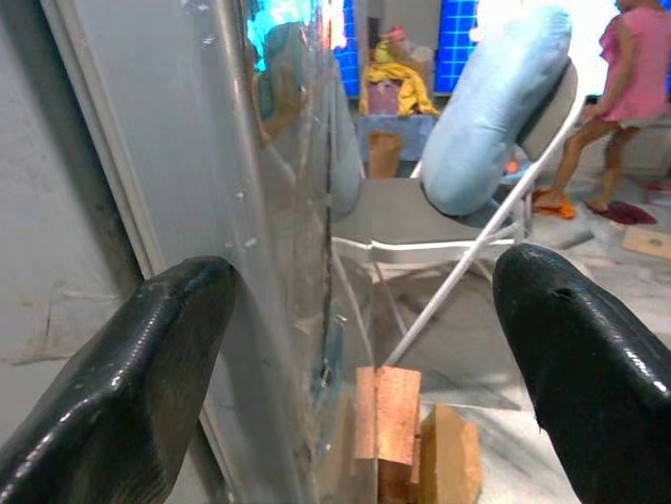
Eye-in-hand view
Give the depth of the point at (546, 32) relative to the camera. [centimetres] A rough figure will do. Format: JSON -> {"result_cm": 78}
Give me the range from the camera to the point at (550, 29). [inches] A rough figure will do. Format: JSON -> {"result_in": 31}
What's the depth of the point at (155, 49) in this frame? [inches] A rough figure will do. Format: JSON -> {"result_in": 3}
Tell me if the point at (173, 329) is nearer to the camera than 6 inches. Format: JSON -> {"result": true}
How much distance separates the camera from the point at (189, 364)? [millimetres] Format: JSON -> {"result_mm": 75}
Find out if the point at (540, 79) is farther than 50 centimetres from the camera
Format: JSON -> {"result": true}
